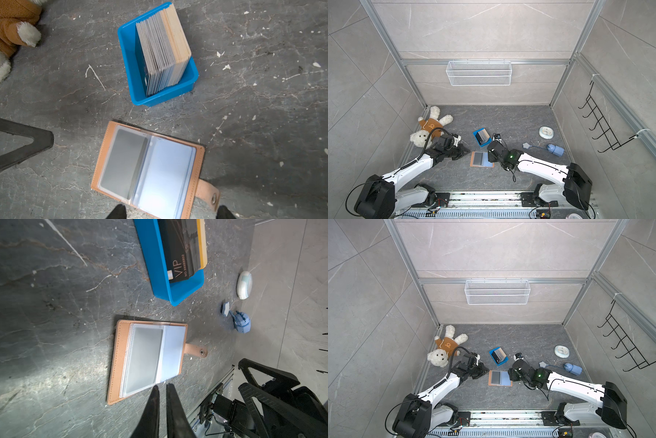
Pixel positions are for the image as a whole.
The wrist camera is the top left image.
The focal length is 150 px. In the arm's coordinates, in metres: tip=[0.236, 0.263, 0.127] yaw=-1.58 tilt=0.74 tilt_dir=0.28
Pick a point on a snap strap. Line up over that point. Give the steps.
Snap strap: at (210, 196)
Where the gripper would land: (191, 187)
Error right in the picture ≈ 0.024 m
Error up in the picture ≈ -0.009 m
Picture right, in the arm's axes = (cos(yaw), sin(yaw)) = (cos(-1.58), sin(-1.58)) = (-0.009, -1.000)
Picture up, in the arm's axes = (-sin(yaw), cos(yaw)) = (1.000, -0.009)
Move = error right · picture right + error up · picture up = 0.024 · (-0.009, -1.000) + (-0.009) · (1.000, -0.009) = (-0.009, -0.024) m
New position = tip + move = (0.236, 0.263) + (-0.009, -0.024) = (0.227, 0.239) m
Length of the move = √((-0.009)² + (-0.024)²) = 0.026 m
Already lined up (within 0.02 m)? 0.026 ≥ 0.02, so no
